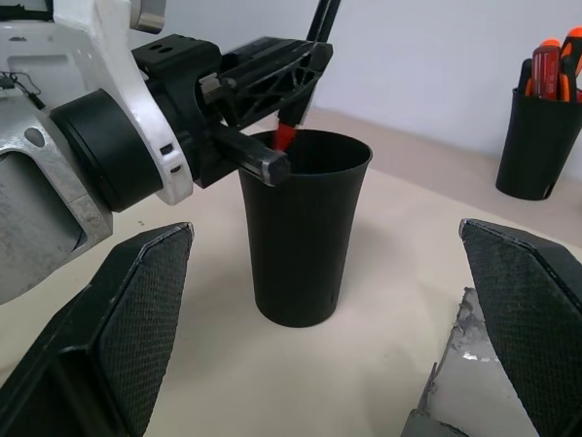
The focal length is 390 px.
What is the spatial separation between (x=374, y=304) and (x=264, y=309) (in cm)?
7.8

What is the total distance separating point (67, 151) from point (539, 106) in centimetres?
45.1

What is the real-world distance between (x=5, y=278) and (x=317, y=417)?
154 mm

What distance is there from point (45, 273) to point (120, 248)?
6.7cm

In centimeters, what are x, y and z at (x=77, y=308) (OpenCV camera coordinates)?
(-3.5, 1.5, 6.2)

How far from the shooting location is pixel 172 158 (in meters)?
0.141

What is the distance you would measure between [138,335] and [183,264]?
0.029 meters

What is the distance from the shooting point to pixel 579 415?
62mm

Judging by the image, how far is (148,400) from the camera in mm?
72

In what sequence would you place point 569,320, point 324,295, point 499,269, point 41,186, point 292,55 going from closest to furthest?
point 569,320 < point 499,269 < point 41,186 < point 292,55 < point 324,295

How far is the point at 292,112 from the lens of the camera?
0.197 meters

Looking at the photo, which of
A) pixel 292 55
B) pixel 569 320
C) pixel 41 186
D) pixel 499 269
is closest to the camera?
pixel 569 320

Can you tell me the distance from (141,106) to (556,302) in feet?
0.428

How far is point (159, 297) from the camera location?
0.078 m

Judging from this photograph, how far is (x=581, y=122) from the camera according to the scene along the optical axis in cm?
41.3

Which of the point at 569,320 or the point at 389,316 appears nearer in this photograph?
the point at 569,320

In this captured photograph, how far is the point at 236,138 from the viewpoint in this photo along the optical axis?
14.9 cm

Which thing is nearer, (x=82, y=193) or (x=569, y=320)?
(x=569, y=320)

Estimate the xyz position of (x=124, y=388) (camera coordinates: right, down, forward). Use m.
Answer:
(-0.028, 0.028, 0.064)

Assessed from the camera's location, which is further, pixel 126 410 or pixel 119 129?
pixel 119 129

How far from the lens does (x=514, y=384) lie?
0.259 feet

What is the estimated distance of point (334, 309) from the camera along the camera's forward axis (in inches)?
10.21

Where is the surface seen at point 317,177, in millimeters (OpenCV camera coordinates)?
(12, -19, 175)
